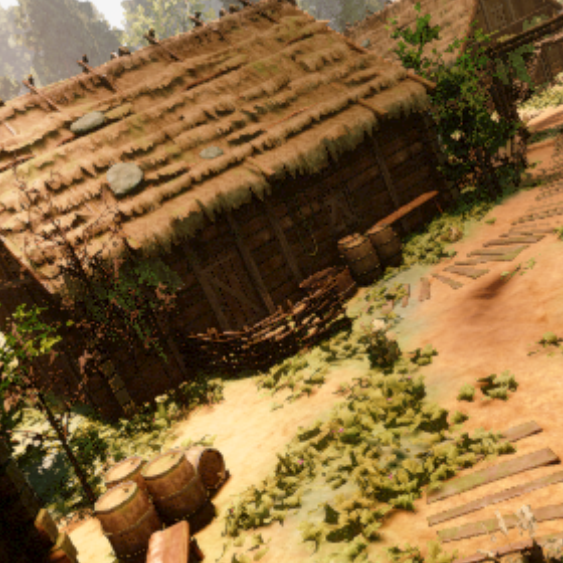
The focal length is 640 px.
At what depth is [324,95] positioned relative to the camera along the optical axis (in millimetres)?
18914

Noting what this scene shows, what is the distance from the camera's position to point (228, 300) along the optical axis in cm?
1615

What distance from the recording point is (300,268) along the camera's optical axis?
17.3 meters

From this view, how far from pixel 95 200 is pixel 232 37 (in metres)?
7.99

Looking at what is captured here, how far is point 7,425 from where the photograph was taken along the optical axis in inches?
467

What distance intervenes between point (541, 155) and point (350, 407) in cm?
1473

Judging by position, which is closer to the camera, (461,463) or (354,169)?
(461,463)

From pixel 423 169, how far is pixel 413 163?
425mm

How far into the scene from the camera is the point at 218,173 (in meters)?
16.2

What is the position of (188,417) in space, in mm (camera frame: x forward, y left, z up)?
(12690, 1914, -2776)

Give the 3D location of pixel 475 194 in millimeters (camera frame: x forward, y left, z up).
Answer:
(19616, -5476, 2380)

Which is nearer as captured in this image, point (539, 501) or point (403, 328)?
point (539, 501)

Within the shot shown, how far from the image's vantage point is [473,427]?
835 centimetres

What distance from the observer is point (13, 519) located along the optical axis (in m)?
6.75

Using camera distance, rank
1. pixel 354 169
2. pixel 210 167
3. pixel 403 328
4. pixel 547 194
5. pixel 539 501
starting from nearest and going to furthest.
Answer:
1. pixel 539 501
2. pixel 403 328
3. pixel 210 167
4. pixel 547 194
5. pixel 354 169

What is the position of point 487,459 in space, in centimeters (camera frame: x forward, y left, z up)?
(747, -235, -208)

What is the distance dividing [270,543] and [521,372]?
432 centimetres

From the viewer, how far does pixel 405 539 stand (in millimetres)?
6706

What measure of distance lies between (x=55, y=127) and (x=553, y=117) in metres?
19.7

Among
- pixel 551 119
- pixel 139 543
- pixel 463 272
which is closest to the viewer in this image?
pixel 139 543

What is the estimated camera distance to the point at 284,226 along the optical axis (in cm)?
1710

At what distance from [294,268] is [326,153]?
121 inches

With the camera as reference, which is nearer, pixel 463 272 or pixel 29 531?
pixel 29 531
